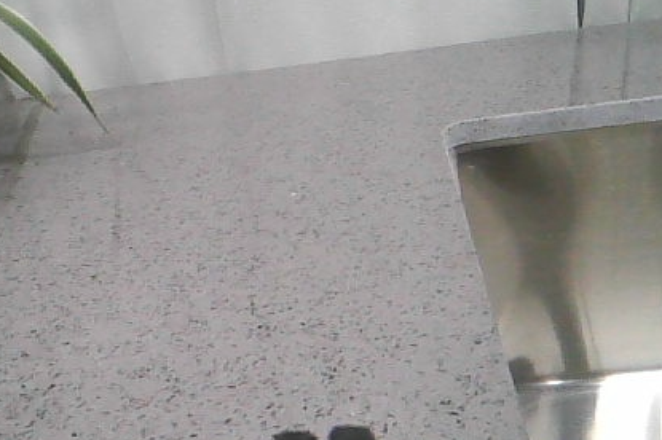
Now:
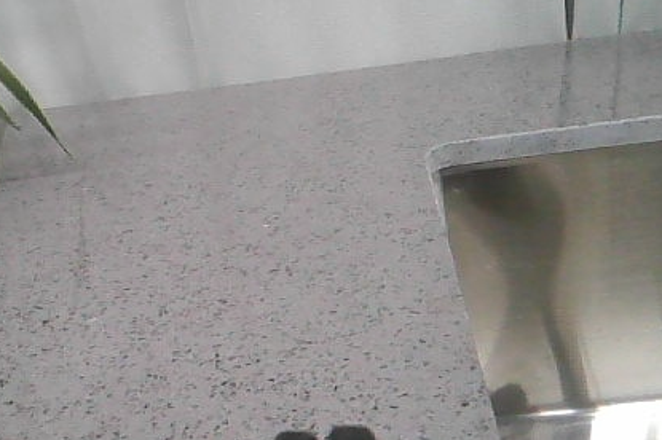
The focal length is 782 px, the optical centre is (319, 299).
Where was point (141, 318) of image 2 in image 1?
[181, 273]
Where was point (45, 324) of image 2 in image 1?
[93, 279]
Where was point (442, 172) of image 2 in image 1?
[458, 149]
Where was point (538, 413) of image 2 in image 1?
[546, 382]
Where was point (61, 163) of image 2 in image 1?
[98, 140]
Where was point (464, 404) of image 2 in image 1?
[478, 342]
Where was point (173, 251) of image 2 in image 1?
[207, 216]
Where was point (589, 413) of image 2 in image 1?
[596, 382]
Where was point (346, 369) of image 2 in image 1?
[371, 315]
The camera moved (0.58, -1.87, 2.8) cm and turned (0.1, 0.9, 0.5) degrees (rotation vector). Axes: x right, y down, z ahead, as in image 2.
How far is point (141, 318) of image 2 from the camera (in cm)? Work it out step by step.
Match in image 1: (181, 273)
Lens distortion: small
Without the rotation = (181, 273) rotated by (-0.1, -0.9, -0.5) degrees = (168, 276)
Shift in y = 276 - 318 = -42 px
Pixels from centre = 276 - 299 = -23 px
Depth = (focal length * move down - pixels from centre * move ahead) / shift = (782 * (-1.87) - (-23) * 2.8) / (-42) = (-1462.34 - (-64.4)) / (-42) = -1397.94 / (-42) = 33.3 cm
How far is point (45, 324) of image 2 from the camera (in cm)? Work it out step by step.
Match in image 1: (93, 279)
Lens distortion: small
Without the rotation = (93, 279) rotated by (-0.1, -0.9, -0.5) degrees = (79, 282)
Shift in y = 282 - 324 = -42 px
Pixels from centre = 282 - 299 = -17 px
Depth = (focal length * move down - pixels from centre * move ahead) / shift = (782 * (-1.87) - (-17) * 2.8) / (-42) = (-1462.34 - (-47.6)) / (-42) = -1414.74 / (-42) = 33.7 cm
